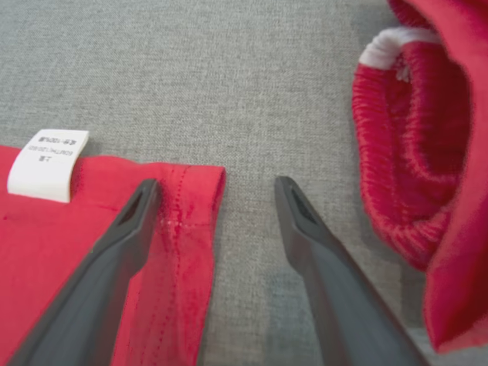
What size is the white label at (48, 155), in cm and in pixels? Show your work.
Real size ≈ 2.9 cm
Edges: (36, 197), (57, 129)
Size in pixels = √((57 - 36)² + (197 - 129)²) = 71 px
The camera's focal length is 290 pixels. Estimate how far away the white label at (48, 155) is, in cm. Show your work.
Depth = focal length · real size / size in pixels = 290 · 2.9 / 71 = 11.8 cm
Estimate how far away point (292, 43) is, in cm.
13.0
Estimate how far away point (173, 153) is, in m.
0.116
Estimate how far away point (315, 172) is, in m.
0.106
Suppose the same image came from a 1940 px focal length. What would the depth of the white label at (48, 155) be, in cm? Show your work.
Depth = focal length · real size / size in pixels = 1940 · 2.9 / 71 = 79.2 cm
